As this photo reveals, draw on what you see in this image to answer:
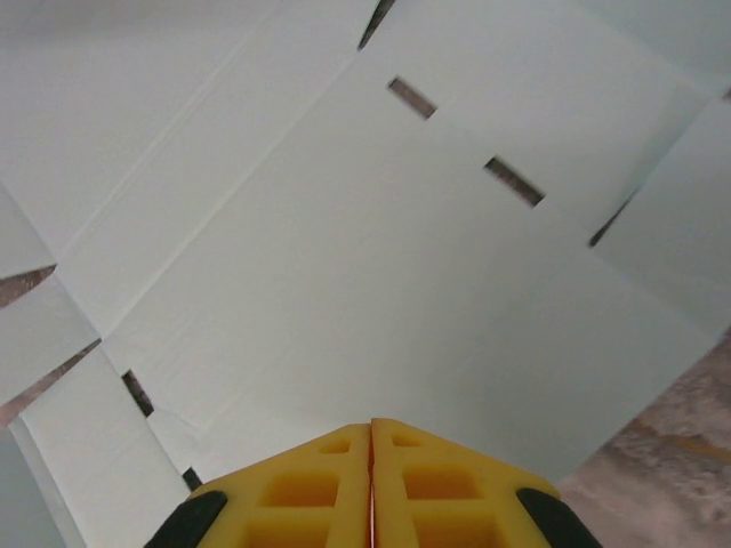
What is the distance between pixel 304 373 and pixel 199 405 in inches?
1.71

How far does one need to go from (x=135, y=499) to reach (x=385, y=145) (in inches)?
6.25

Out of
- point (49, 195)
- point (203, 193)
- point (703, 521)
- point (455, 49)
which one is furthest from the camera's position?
point (49, 195)

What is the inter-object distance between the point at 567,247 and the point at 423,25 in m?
0.090

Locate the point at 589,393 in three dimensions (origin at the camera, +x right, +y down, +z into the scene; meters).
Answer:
(0.064, 0.034, 0.128)

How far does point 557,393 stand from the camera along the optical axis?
13.0cm

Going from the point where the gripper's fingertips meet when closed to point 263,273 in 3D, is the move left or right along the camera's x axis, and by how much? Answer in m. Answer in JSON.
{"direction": "left", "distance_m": 0.038}

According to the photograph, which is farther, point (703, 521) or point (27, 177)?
point (27, 177)

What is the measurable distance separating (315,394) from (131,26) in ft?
0.568

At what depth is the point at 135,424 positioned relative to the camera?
168 millimetres

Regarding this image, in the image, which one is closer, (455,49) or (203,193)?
(455,49)

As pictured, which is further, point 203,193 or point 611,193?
point 203,193

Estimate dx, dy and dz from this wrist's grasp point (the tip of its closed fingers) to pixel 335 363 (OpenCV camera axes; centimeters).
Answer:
(-1.2, -0.6, 5.6)

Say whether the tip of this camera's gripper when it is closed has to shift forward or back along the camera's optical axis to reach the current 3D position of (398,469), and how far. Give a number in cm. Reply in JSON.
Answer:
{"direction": "back", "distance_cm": 2.3}

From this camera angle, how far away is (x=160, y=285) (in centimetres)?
17.2

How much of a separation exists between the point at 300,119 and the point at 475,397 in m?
0.113

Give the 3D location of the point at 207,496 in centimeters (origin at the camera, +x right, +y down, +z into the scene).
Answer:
(-2.3, 3.2, 6.4)

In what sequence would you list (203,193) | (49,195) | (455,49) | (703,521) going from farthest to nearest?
1. (49,195)
2. (203,193)
3. (455,49)
4. (703,521)

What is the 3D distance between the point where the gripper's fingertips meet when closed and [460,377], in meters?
0.053

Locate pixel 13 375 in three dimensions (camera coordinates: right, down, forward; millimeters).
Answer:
(-150, 43, 188)

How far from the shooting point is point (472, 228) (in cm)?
14.2

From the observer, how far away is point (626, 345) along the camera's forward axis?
0.126m

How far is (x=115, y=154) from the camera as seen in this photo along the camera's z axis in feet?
0.605

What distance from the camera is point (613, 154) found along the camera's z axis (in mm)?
132

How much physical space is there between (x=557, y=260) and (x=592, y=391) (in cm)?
3.9

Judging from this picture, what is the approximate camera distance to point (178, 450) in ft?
0.532

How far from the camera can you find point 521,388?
5.22 inches
